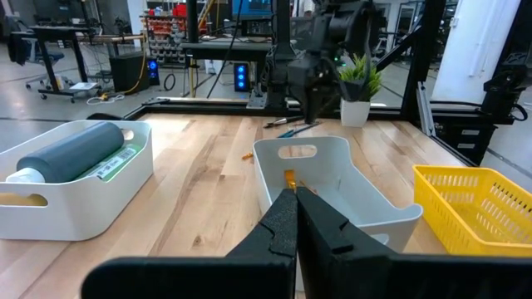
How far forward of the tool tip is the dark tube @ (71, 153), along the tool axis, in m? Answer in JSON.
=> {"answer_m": 0.219}
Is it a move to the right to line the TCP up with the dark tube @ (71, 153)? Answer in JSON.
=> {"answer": false}
